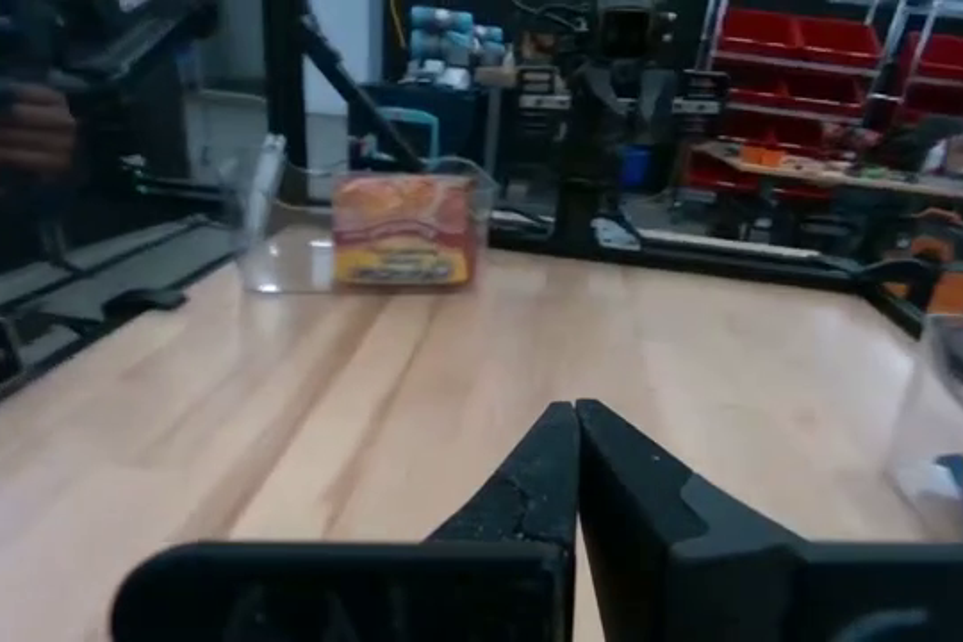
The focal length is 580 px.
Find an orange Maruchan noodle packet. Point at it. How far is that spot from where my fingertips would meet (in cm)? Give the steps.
Where the fingertips would meet: pixel (571, 422), depth ≈ 10.9 cm
Orange Maruchan noodle packet: pixel (407, 234), depth ≈ 52.7 cm
Forward = object depth - fingertip depth = 52.7 - 10.9 = 41.8 cm
Right of the fingertips ≈ -10.9 cm
Down from the fingertips ≈ -10.0 cm
Distance = sqrt(forward^2 + right^2 + down^2) = sqrt(41.8^2 + (-10.9)^2 + (-10.0)^2) = 44.3 cm
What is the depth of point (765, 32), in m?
3.699
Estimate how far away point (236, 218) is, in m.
0.496
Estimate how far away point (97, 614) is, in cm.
23.3
